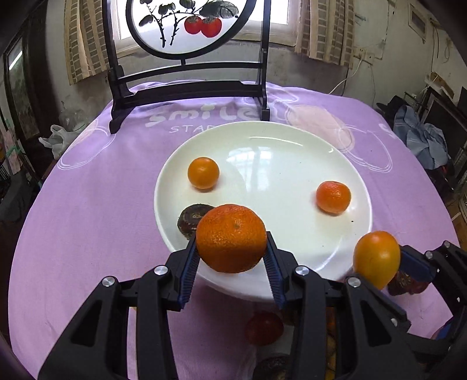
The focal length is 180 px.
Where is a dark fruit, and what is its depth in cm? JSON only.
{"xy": [190, 217], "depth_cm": 16.8}
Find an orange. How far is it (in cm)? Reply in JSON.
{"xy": [231, 234], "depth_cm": 9.5}
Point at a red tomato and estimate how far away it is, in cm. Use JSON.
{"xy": [265, 327], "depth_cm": 10.8}
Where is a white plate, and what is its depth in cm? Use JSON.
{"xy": [273, 167], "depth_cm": 24.4}
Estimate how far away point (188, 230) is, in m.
0.161
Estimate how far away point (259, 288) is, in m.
0.133
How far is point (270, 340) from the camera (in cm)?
10.5
